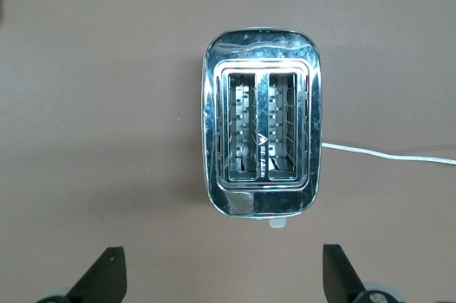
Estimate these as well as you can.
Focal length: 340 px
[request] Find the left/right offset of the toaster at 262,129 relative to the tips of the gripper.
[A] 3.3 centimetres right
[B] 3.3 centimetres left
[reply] A
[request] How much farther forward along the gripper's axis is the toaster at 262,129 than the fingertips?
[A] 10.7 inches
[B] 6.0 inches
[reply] A
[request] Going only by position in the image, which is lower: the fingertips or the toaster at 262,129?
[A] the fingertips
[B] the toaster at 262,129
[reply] A
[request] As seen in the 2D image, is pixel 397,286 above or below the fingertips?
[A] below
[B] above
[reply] A
